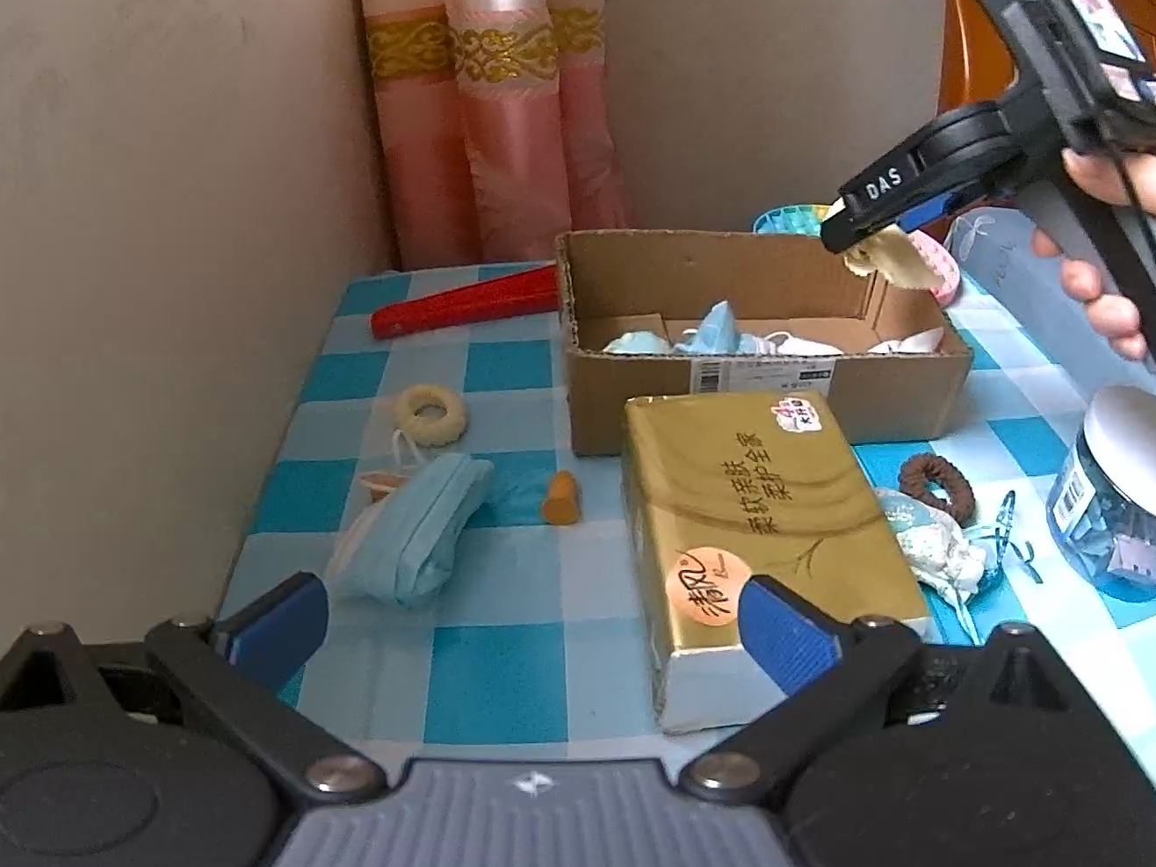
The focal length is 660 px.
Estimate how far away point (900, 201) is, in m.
0.213
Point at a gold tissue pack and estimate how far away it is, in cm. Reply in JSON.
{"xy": [742, 484], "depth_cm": 24.0}
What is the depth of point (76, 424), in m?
0.191
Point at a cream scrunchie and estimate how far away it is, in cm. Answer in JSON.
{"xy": [430, 432], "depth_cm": 36.1}
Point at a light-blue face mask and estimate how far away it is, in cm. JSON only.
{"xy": [396, 551], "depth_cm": 26.5}
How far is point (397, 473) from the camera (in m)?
0.352
